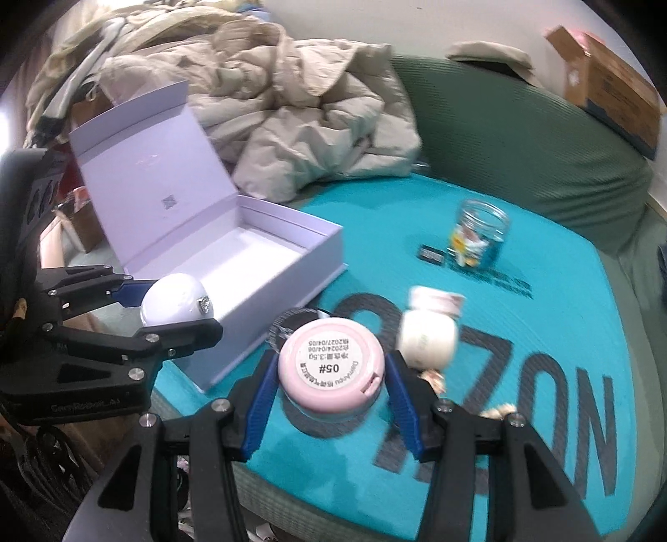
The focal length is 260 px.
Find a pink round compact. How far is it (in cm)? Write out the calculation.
Location: (332, 362)
Edges: (278, 368), (384, 368)
Apparent span = 384 - 278 = 106 px
True span ≈ 4.0 cm
Distance = focal length * true span / apparent span = 260 * 4.0 / 106 = 9.8 cm
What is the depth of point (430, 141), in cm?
51.3
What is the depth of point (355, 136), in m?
0.452
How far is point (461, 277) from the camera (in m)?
0.311
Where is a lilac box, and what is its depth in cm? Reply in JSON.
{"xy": [170, 209], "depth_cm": 31.7}
